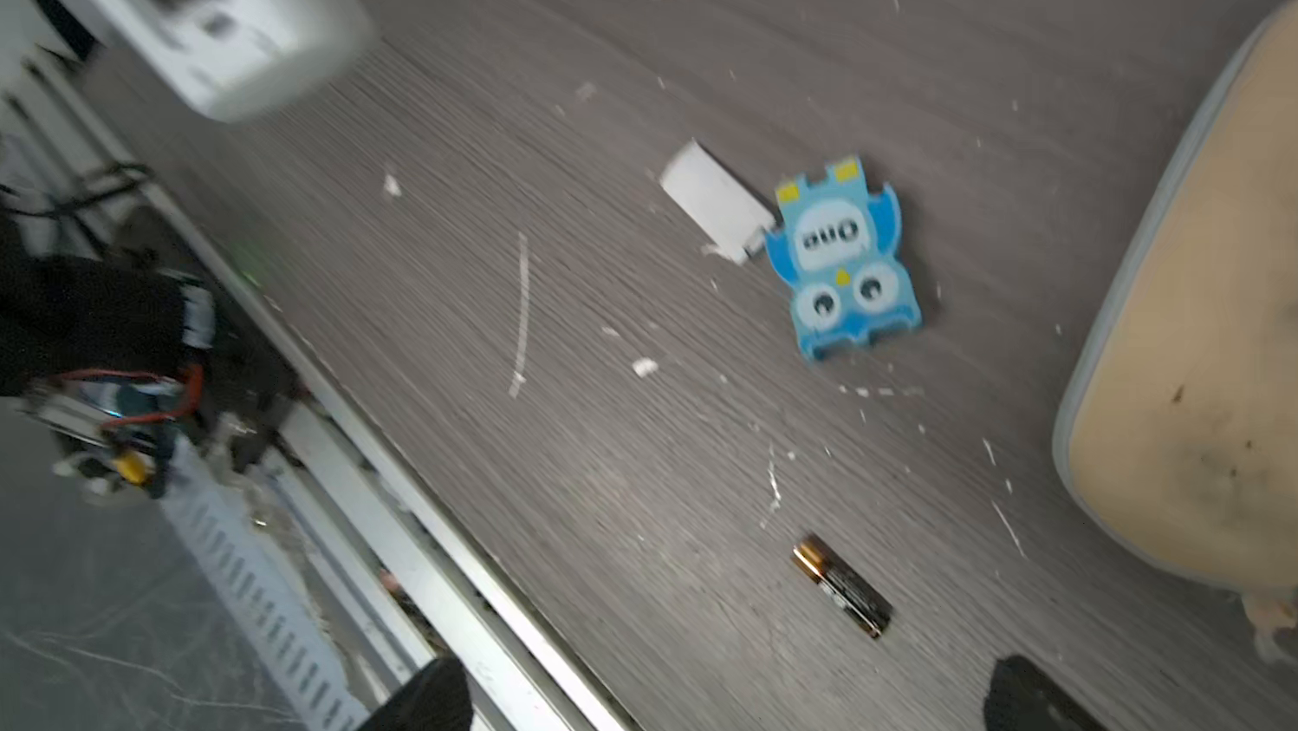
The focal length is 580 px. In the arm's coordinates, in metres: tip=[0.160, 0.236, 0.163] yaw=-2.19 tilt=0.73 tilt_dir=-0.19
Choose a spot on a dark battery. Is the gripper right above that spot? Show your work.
Dark battery: at (823, 565)
Spot straight below the gripper: (854, 553)
Gap right in the picture ≈ -0.011 m
Gap up in the picture ≈ -0.004 m
Picture right, in the arm's axes = (cos(yaw), sin(yaw)) = (cos(-2.19), sin(-2.19)) = (-0.580, -0.814)
Picture up, in the arm's axes = (-sin(yaw), cos(yaw)) = (0.814, -0.580)
Move = gap right * picture right + gap up * picture up = -0.011 * (-0.580, -0.814) + (-0.004) * (0.814, -0.580) = (0.003, 0.011) m
New position = tip + move = (0.160, 0.236) + (0.003, 0.011) = (0.163, 0.247) m
Distance to move = sqrt(0.003^2 + 0.011^2) = 0.011 m
Lined up (within 0.02 m)? 0.011 < 0.02, so yes
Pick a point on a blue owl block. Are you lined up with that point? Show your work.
Blue owl block: at (834, 244)
Spot straight below the gripper: (854, 553)
Gap right in the picture ≈ 0.000 m
Gap up in the picture ≈ 0.113 m
Picture right, in the arm's axes = (cos(yaw), sin(yaw)) = (cos(-2.19), sin(-2.19)) = (-0.580, -0.814)
Picture up, in the arm's axes = (-sin(yaw), cos(yaw)) = (0.814, -0.580)
Move = gap right * picture right + gap up * picture up = 0.000 * (-0.580, -0.814) + 0.113 * (0.814, -0.580) = (0.092, -0.066) m
New position = tip + move = (0.160, 0.236) + (0.092, -0.066) = (0.252, 0.170) m
Distance to move = sqrt(0.092^2 + (-0.066)^2) = 0.113 m
Lined up (within 0.02 m)? 0.113 >= 0.02, so no
